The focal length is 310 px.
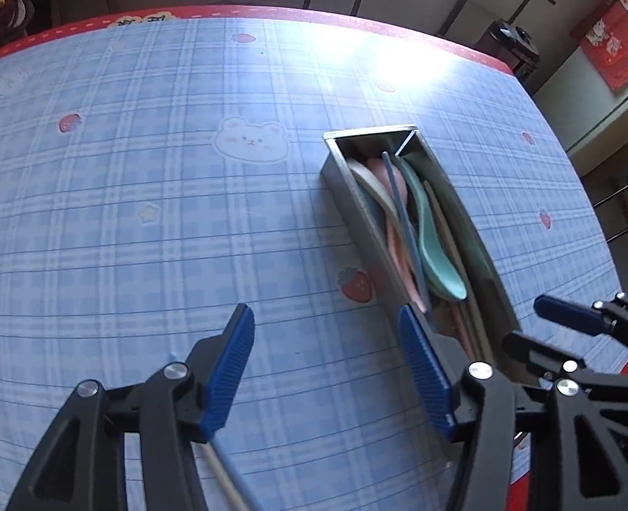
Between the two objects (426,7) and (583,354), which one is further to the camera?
(426,7)

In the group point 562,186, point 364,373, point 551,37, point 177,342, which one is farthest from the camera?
point 551,37

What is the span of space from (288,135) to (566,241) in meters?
0.39

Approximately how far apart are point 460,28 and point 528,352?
5.144ft

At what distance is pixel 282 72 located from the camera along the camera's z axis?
0.983 ft

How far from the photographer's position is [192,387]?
0.248ft

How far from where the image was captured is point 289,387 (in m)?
0.20

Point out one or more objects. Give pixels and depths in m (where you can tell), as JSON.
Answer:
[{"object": "cream chopstick", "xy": [236, 503]}, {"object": "tray", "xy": [353, 207], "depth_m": 0.230}]

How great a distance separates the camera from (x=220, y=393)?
8.0cm

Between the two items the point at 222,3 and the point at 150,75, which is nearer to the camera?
the point at 150,75

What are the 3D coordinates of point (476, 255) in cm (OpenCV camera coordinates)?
(13.2, 0.2, 23.2)

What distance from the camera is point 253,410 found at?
0.19m

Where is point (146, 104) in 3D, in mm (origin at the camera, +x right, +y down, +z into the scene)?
(-161, -140, 244)

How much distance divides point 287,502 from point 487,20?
1760 mm

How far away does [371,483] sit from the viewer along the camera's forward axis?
0.18 m

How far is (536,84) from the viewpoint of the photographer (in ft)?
4.68

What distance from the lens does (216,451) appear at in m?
0.17

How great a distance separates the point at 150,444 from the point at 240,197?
0.671ft
